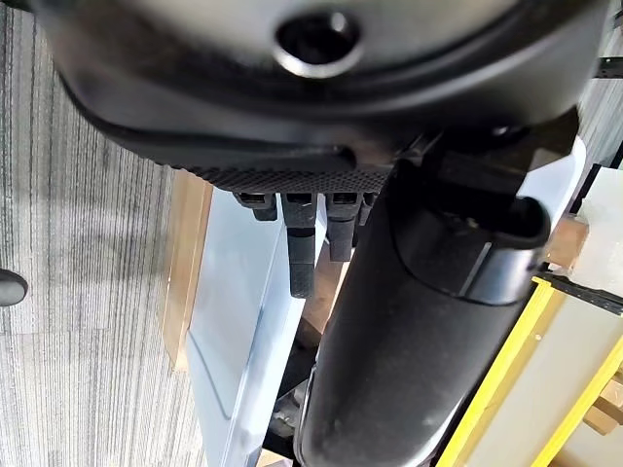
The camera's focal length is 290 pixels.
### Relative to the camera, is the spot at pixel [75, 282] nearer than the spot at pixel [325, 106]?
Options: Yes | No
No

### How far is the spot at pixel [308, 272] from where the picture was taken?
Options: 170 mm | 108 mm
170 mm

### How long would a straight line from the spot at pixel [524, 111] to the spot at pixel [325, 106] be?
Options: 17 mm | 34 mm
34 mm

### distance camera the spot at pixel [84, 333]
Options: 367 mm | 566 mm
566 mm

